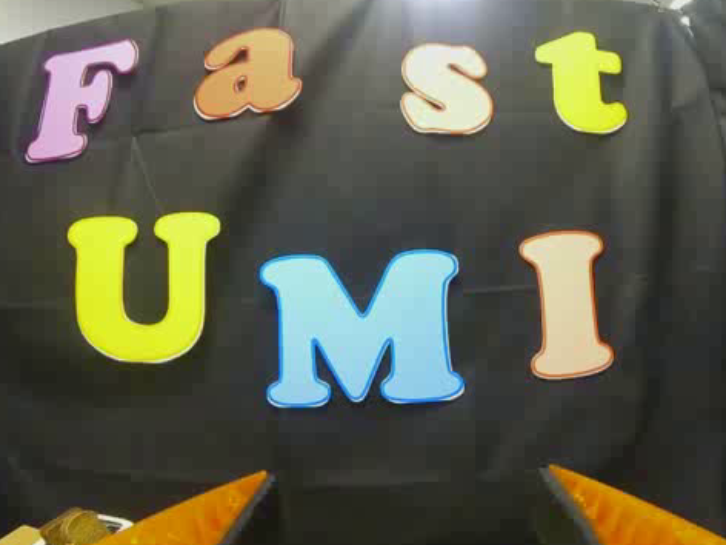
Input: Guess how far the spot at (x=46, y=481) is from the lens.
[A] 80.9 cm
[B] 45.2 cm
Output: A
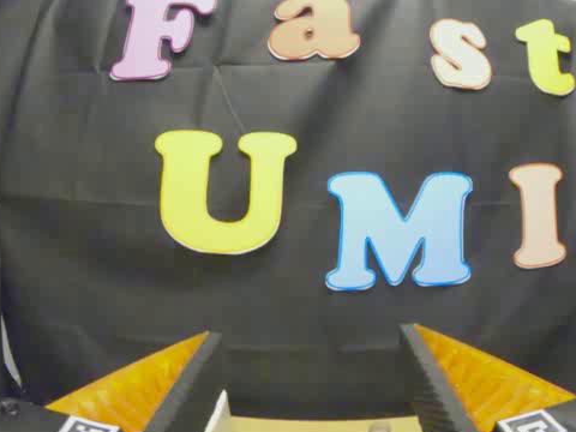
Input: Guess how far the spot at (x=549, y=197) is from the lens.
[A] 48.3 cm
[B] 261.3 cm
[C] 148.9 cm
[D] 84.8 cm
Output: D
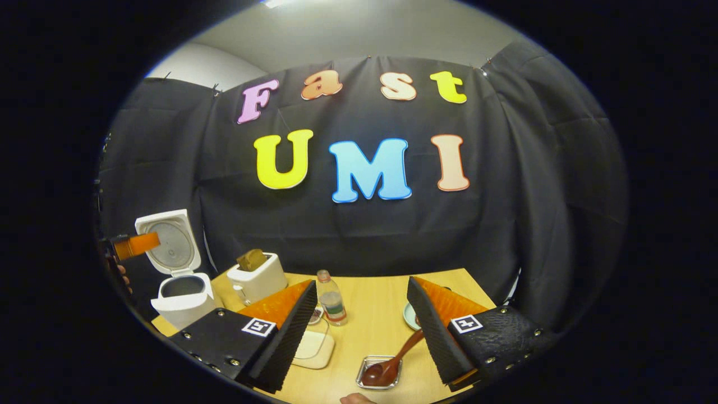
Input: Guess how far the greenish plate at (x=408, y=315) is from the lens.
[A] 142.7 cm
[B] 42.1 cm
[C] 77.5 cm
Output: B
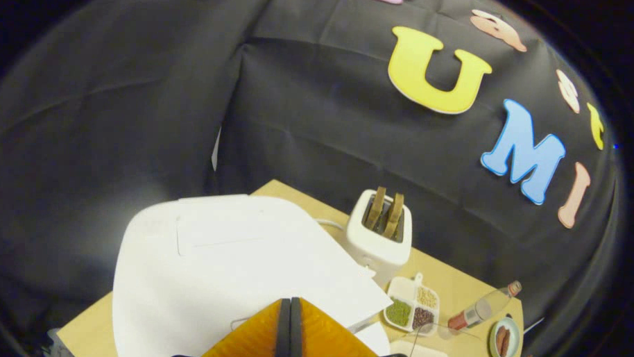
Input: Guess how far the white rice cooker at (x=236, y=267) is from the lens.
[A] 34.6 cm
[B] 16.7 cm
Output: B
